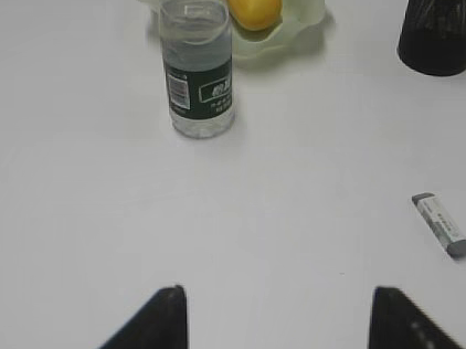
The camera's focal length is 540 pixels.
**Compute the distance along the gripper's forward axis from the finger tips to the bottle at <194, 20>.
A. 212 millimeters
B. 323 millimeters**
B.

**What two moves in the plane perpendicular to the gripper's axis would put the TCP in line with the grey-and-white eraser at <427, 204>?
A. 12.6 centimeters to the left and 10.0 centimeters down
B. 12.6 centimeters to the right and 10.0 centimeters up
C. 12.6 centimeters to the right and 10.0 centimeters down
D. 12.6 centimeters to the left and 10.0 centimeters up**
C.

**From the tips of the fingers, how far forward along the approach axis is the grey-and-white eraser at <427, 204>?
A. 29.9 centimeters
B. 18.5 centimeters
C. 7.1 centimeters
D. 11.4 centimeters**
A.

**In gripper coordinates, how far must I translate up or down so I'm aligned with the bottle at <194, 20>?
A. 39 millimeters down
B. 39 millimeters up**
B.

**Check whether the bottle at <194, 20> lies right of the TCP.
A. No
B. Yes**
A.

